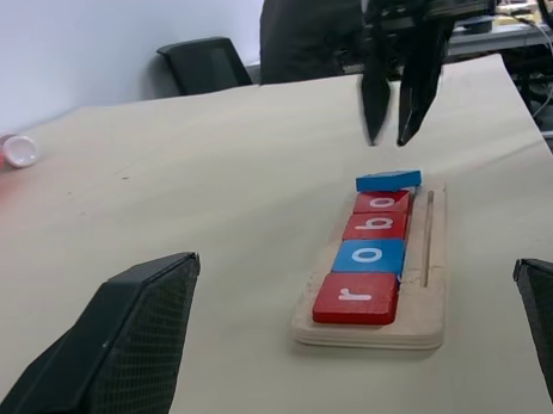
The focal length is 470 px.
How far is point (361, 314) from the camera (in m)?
0.185
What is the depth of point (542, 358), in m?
0.092
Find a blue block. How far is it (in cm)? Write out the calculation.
Location: (389, 179)
Endpoints: (356, 182), (420, 180)
Apparent size = √((420 - 356)² + (182 - 180)²) = 64 px
Physical size ≈ 4.0 cm
Distance = focal length × physical size / apparent size = 470 × 4.0 / 64 = 29.4 cm
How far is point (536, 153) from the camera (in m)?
0.330
